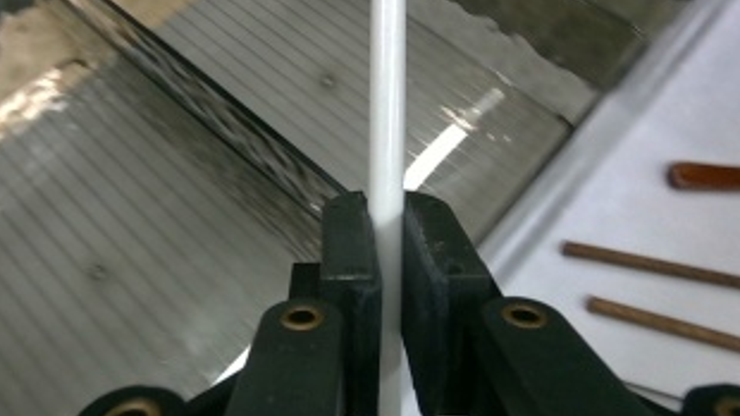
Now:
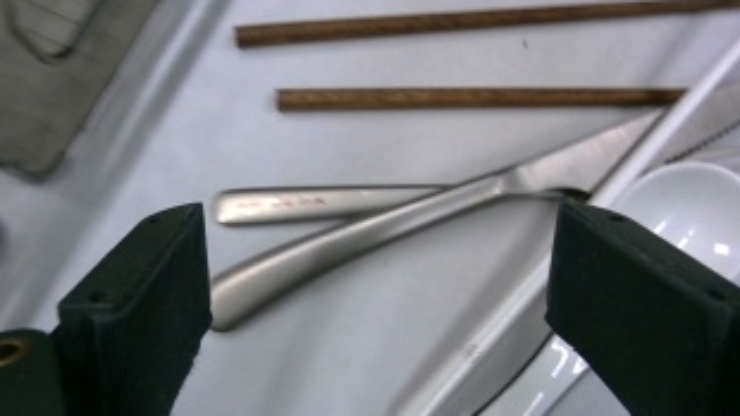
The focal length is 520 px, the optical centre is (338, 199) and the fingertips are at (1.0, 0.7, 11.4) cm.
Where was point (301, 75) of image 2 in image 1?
[605, 288]
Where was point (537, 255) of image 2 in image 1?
out of view
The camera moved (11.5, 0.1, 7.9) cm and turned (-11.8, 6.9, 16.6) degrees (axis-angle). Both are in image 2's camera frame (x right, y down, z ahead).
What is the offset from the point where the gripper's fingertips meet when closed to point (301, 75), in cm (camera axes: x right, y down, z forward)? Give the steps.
Match in image 1: (605, 288)
Lens distortion: small
Without the rotation = (605, 288) rotated by (11.8, -6.9, -16.6) degrees = (529, 113)
Parallax in x = 529 − 301 = 228 px
Pixels from centre = 529 − 338 = 191 px
Depth = (focal length × move right − pixels from centre × move ahead) ÷ parallax = (520 × 11.5 − 191 × 7.9) ÷ 228 = (5980 − 1508.9) ÷ 228 = 4471.1 ÷ 228 = 19.6 cm
Right of the camera = (x − centre x) × depth ÷ focal length = (301 − 338) × 19.6 ÷ 520 = -1.4 cm
Down from the camera = (y − centre y) × depth ÷ focal length = (75 − 199) × 19.6 ÷ 520 = -4.7 cm
Offset = (right, down, depth) − fingertips = (-1.4, -4.7, 19.6) − (1.0, 0.7, 11.4) = (-2.4, -5.4, 8.2) cm
Between the fingers? no
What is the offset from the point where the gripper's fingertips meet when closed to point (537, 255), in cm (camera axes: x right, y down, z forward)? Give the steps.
Match in image 1: out of view, so can't triangulate
Estimated depth ≈ 18.0 cm
Right of the camera = (x − centre x) × depth ÷ focal length = (537 − 338) × 18.0 ÷ 520 = 6.9 cm
Down from the camera = (y − centre y) × depth ÷ focal length = (255 − 199) × 18.0 ÷ 520 = 1.9 cm
Offset = (right, down, depth) − fingertips = (6.9, 1.9, 18.0) − (1.0, 0.7, 11.4) = (5.9, 1.2, 6.6) cm
Between the fingers? no
